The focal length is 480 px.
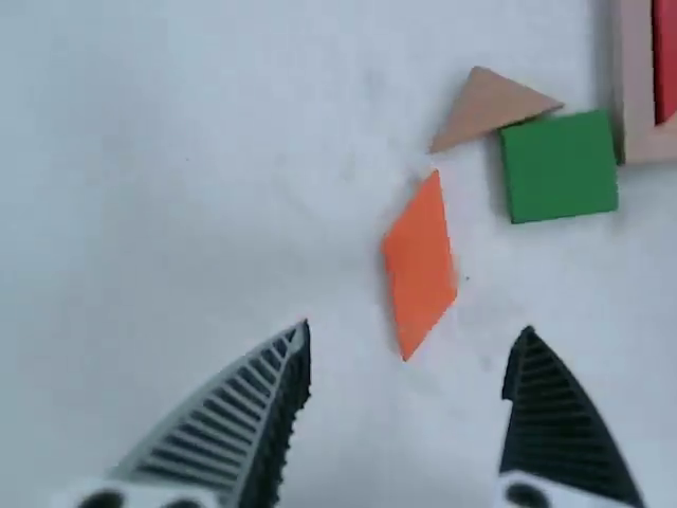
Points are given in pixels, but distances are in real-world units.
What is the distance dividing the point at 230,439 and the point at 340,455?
12.9cm

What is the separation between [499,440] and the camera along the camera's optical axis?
0.187m

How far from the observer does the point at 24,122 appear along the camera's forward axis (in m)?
0.226

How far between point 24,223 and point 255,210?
121 mm

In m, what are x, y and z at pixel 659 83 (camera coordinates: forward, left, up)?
(0.155, -0.104, 0.056)

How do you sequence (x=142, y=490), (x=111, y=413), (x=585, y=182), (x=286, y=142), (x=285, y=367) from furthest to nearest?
(x=111, y=413)
(x=286, y=142)
(x=585, y=182)
(x=285, y=367)
(x=142, y=490)

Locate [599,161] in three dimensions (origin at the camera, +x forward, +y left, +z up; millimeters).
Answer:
(160, -87, 31)

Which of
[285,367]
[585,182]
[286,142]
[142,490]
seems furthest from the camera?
[286,142]

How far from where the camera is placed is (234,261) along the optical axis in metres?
0.206

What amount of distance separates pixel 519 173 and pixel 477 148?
1.9 centimetres

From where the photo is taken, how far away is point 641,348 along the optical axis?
171 millimetres

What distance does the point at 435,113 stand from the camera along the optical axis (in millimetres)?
179

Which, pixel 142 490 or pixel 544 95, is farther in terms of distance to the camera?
pixel 544 95

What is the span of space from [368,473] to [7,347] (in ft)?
0.628

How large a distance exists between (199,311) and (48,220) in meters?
0.089

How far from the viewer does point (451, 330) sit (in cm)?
18.6

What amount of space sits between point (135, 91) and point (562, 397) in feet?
0.661

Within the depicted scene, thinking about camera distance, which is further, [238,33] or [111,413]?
[111,413]

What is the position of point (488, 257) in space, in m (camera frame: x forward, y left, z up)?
(0.180, -0.056, -0.001)

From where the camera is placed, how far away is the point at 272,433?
91 millimetres

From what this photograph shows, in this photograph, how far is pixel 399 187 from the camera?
0.607ft

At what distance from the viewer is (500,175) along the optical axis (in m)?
0.176

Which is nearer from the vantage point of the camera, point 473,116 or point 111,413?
point 473,116
